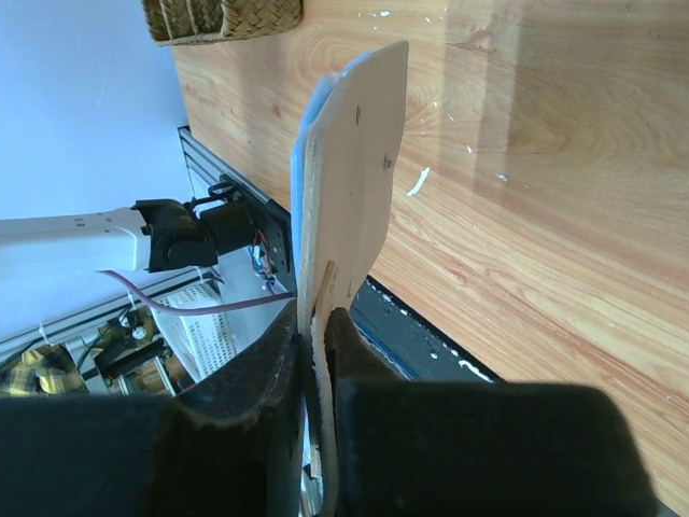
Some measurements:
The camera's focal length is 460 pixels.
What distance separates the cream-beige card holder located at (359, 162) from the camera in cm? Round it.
14

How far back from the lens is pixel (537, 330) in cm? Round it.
27

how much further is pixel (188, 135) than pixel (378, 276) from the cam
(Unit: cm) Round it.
38

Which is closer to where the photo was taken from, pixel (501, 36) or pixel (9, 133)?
pixel (501, 36)

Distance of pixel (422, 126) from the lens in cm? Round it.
29

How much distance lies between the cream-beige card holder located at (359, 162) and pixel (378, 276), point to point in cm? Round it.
26

